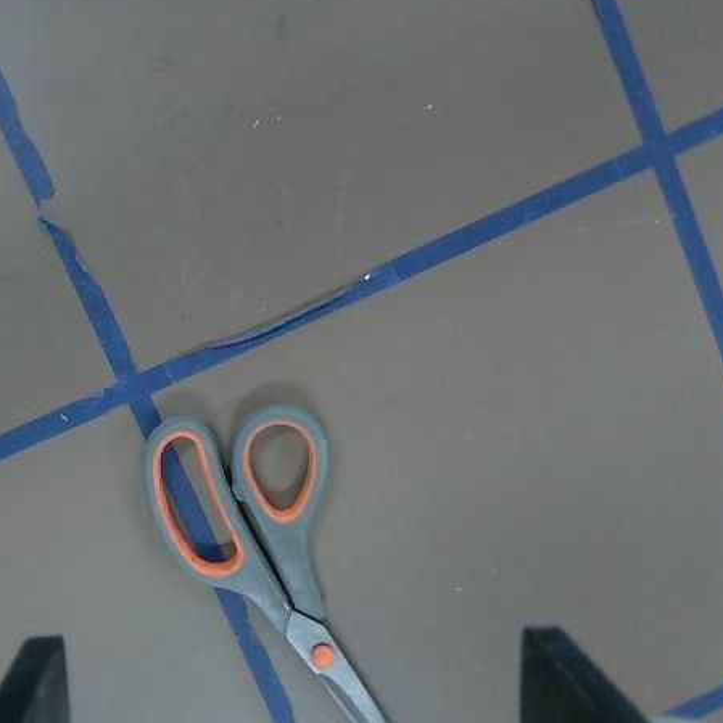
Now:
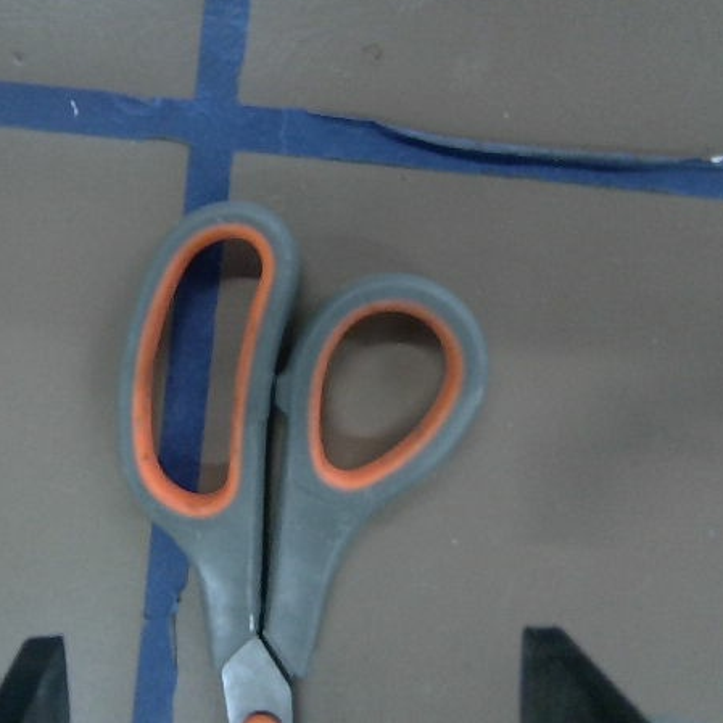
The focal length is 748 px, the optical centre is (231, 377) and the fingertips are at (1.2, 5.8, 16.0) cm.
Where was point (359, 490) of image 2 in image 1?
[299, 515]
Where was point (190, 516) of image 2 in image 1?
[229, 573]
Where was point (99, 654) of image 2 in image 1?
[224, 666]
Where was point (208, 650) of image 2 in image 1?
[274, 631]
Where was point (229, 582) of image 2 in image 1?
[265, 593]
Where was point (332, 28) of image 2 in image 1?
[163, 316]
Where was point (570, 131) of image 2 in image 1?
[296, 300]
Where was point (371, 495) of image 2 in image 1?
[305, 514]
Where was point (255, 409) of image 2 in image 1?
[230, 508]
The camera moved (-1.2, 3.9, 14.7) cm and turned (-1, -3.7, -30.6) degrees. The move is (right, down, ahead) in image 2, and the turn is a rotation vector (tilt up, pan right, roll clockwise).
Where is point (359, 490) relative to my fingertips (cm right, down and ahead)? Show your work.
Match in image 1: (299, 515)
Lens distortion: small
Corrected for the turn = (299, 515) rotated by (1, 3.7, 30.6) degrees = (269, 531)
Parallax in x = 269 - 359 = -90 px
Pixels from centre = 269 - 231 = 38 px
Depth = (focal length × move right - pixels from centre × move ahead) / parallax = (748 × (-1.2) - 38 × 14.7) / (-90) = (-897.6 - 558.6) / (-90) = -1456.2 / (-90) = 16.2 cm
Right of the camera = (x - centre x) × depth / focal length = (359 - 231) × 16.2 / 748 = 2.8 cm
Down from the camera = (y - centre y) × depth / focal length = (490 - 377) × 16.2 / 748 = 2.4 cm
Offset = (right, down, depth) - fingertips = (2.8, 2.4, 16.2) - (1.2, 5.8, 16.0) = (1.6, -3.4, 0.2) cm
Is that point where the fingertips would close? no
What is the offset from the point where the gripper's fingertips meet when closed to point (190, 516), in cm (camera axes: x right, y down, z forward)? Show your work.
Match in image 1: (229, 573)
Lens distortion: small
Corrected for the turn = (229, 573) rotated by (1, 3.7, 30.6) degrees = (179, 544)
Parallax in y = 544 - 516 = 28 px
Pixels from centre = 544 - 377 = 167 px
Depth = (focal length × move down - pixels from centre × move ahead) / parallax = (748 × 3.9 - 167 × 14.7) / 28 = (2917.2 - 2454.9) / 28 = 462.3 / 28 = 16.5 cm
Right of the camera = (x - centre x) × depth / focal length = (190 - 231) × 16.5 / 748 = -0.9 cm
Down from the camera = (y - centre y) × depth / focal length = (516 - 377) × 16.5 / 748 = 3.1 cm
Offset = (right, down, depth) - fingertips = (-0.9, 3.1, 16.5) - (1.2, 5.8, 16.0) = (-2.1, -2.7, 0.5) cm
Is that point where the fingertips would close? no
